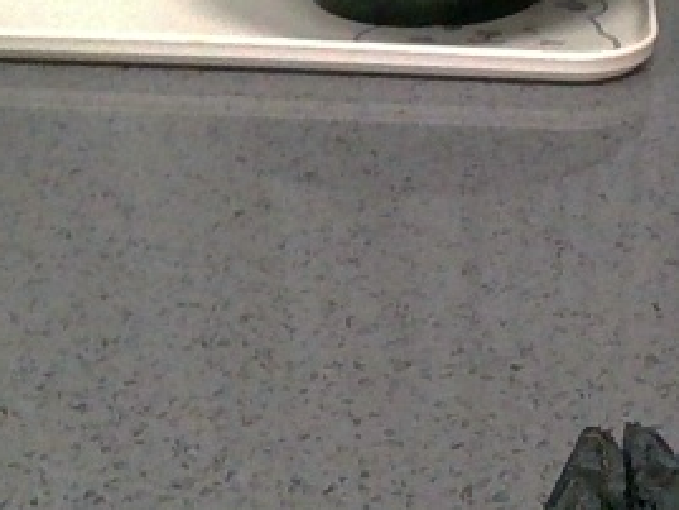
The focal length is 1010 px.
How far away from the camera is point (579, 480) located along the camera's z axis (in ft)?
0.281

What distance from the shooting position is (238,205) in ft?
1.075

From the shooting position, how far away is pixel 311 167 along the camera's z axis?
34.6 centimetres

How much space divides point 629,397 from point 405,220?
10.1 cm

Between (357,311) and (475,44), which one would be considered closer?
(357,311)

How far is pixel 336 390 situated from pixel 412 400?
1.9 cm

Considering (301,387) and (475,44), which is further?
(475,44)

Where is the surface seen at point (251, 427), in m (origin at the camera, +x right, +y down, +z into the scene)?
(-0.019, 0.039, 0.237)

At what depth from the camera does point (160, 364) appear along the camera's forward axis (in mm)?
261

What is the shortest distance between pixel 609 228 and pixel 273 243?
101mm

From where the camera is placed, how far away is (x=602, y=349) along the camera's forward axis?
0.249 metres

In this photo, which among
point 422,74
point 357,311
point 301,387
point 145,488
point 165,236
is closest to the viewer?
point 145,488

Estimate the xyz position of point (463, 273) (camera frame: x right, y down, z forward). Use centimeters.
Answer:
(3.5, 0.5, 28.3)

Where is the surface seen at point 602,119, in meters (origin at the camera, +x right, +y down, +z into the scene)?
(0.097, -0.050, 0.363)

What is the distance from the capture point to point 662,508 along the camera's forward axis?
8.1 cm

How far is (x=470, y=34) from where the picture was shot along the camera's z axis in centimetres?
43.7

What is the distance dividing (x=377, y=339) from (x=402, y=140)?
11.6cm

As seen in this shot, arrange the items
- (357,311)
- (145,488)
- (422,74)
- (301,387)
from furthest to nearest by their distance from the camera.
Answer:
(422,74) > (357,311) > (301,387) > (145,488)

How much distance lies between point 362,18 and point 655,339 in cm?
25.2

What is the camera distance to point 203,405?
9.68 inches

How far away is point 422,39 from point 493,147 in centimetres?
10.8

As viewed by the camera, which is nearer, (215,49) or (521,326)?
(521,326)

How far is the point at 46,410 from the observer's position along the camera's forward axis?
25.0 cm
